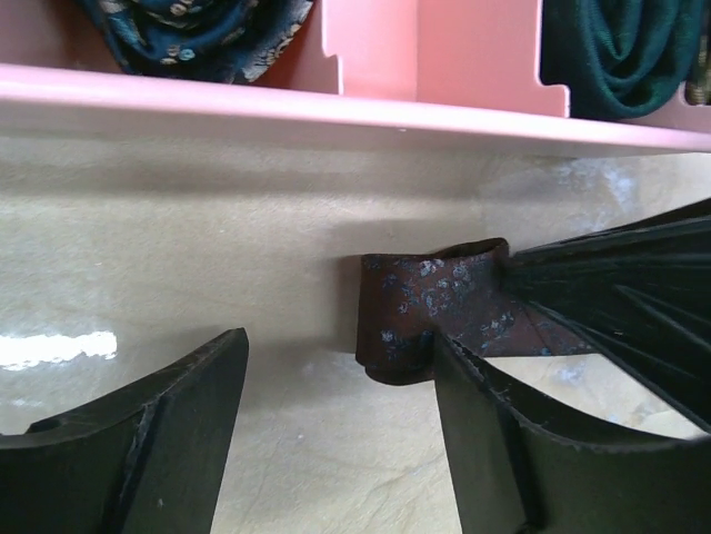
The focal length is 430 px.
How far does the camera sit from the point at (262, 355)? -> Depth: 16.5 centimetres.
Which is at a greater distance from the camera, the point at (177, 249) or the point at (270, 51)? -> Farther: the point at (177, 249)
Camera-to-point at (199, 300) range? -> I'd say 15.4 centimetres.
How far does the camera sit from the point at (150, 350)? -> It's about 15.0 centimetres away.
What distance is there between the point at (177, 249) and the point at (150, 350)? -> Estimated: 3.7 centimetres.
